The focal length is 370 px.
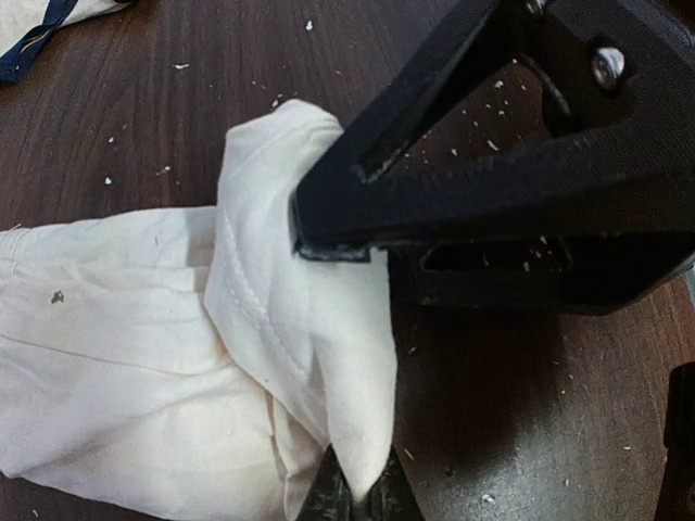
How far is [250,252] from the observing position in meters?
0.080

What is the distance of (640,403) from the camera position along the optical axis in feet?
0.396

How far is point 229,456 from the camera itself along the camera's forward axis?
3.40 inches

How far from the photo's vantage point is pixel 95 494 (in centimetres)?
7.7

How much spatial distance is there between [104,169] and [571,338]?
19.8 cm

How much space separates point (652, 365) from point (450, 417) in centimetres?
10.7

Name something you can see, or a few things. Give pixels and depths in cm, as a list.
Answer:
- cloth (163,326): 9.1 cm

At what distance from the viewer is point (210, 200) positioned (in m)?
0.122

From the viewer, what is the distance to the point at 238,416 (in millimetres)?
90

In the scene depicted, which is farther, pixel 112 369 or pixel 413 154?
pixel 413 154

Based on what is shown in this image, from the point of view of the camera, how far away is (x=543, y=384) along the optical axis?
118mm

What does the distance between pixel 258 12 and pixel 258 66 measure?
5.0 cm

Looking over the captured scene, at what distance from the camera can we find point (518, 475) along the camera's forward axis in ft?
0.348

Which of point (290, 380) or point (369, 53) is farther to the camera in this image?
point (369, 53)

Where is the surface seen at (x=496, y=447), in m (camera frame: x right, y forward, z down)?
(0.048, 0.109, 0.060)

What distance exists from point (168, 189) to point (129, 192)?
0.66 inches

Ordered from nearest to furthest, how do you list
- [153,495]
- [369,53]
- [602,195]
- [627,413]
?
1. [602,195]
2. [153,495]
3. [627,413]
4. [369,53]

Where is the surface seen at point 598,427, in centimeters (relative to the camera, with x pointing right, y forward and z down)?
(9.7, 11.5, 6.2)
